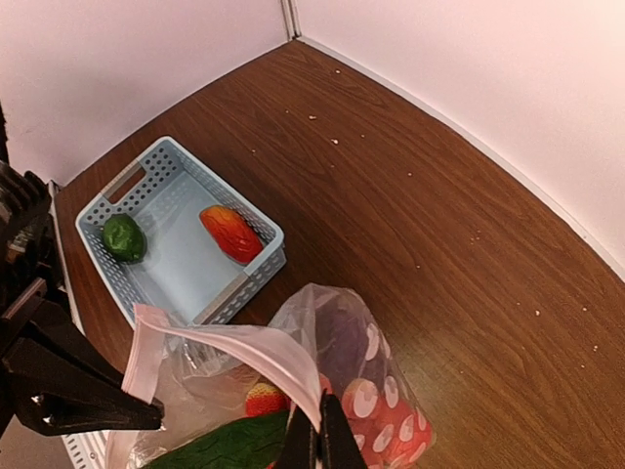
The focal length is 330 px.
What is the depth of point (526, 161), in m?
0.462
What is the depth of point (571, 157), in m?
0.382
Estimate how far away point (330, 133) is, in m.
0.555
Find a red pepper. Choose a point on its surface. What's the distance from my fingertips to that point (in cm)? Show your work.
Where the fingertips would meet: pixel (322, 410), depth ≈ 9.2 cm
Red pepper: pixel (232, 234), depth ≈ 42.6 cm
Ahead = object depth - fingertip depth = 42.6 - 9.2 = 33.4 cm
Right of the fingertips ≈ -11.2 cm
Down from the fingertips ≈ -5.1 cm
Straight-line distance = sqrt(ahead^2 + right^2 + down^2) = sqrt(33.4^2 + (-11.2)^2 + (-5.1)^2) = 35.6 cm
